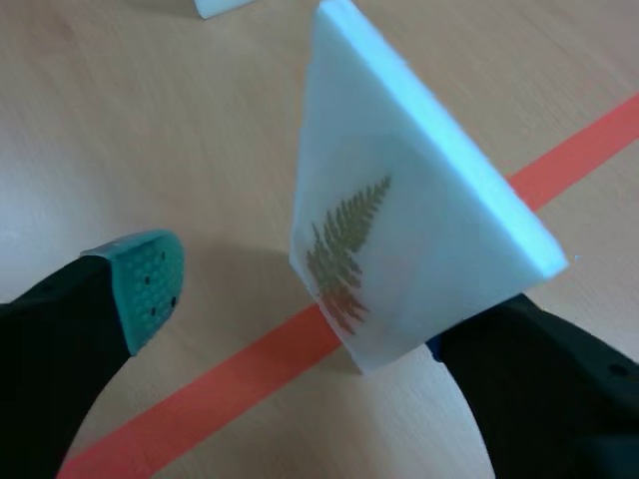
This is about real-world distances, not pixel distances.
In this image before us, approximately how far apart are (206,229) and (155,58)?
0.114 metres

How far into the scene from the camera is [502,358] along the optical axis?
0.287 feet

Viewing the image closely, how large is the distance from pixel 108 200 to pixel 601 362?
193 millimetres

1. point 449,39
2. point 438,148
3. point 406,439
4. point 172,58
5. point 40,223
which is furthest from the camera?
point 449,39

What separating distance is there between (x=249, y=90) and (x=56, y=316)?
0.524 feet

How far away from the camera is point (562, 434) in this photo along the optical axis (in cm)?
7.0

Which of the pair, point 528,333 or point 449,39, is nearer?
point 528,333

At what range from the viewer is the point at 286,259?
0.576 ft

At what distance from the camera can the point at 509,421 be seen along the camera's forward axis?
86 mm

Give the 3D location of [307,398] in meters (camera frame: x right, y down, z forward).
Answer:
(-0.007, 0.063, 0.153)

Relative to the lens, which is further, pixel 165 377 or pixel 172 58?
pixel 172 58

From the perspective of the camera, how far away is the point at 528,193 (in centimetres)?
19.9

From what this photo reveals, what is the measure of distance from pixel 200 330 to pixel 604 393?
13.9 cm

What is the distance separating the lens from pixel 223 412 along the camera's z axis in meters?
0.149

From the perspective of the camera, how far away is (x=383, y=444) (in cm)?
14.8

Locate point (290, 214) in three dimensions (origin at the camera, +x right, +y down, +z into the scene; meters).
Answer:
(-0.017, -0.011, 0.185)

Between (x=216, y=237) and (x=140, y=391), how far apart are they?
70mm

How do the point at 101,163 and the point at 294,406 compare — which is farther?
the point at 101,163

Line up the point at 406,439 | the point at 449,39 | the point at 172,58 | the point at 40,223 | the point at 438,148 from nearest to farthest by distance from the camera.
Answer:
1. the point at 438,148
2. the point at 406,439
3. the point at 40,223
4. the point at 172,58
5. the point at 449,39

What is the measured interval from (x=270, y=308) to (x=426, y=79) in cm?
16.0

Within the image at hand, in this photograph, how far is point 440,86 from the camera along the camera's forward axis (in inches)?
8.86

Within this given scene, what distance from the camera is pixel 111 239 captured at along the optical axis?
17.4 centimetres

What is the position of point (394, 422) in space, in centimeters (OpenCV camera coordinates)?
(2.7, 7.2, 15.1)
